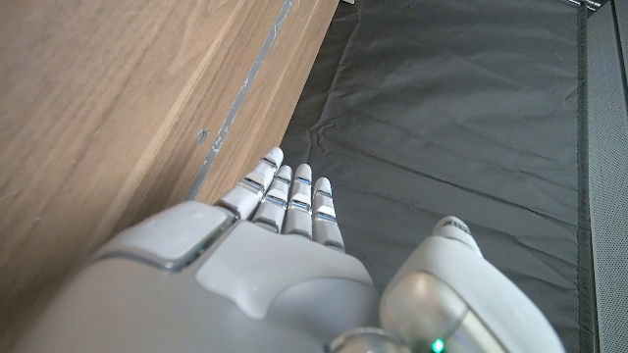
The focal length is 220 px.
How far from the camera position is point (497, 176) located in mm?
600

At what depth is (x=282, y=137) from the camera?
543 mm

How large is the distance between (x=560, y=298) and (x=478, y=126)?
0.444 metres

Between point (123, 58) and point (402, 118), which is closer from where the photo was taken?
point (123, 58)

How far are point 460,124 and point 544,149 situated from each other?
259 millimetres

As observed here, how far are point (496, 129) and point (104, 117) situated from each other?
837 millimetres

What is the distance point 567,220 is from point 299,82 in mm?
788

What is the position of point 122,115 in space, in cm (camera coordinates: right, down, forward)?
(-12.0, -3.9, 13.3)

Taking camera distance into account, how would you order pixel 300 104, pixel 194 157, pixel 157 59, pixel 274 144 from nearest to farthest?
1. pixel 157 59
2. pixel 194 157
3. pixel 274 144
4. pixel 300 104

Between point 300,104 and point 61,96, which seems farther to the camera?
point 300,104

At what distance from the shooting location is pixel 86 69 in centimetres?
10.8

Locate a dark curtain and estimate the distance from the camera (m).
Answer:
(461, 117), 0.640 m

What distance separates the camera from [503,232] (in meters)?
0.554

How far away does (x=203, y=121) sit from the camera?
0.213 m

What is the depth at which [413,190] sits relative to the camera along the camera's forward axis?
559 mm

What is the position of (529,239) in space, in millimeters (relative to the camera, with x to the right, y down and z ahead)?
(542, 131, 558)

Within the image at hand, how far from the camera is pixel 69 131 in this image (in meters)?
0.109

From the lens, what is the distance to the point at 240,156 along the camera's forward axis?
0.333 metres
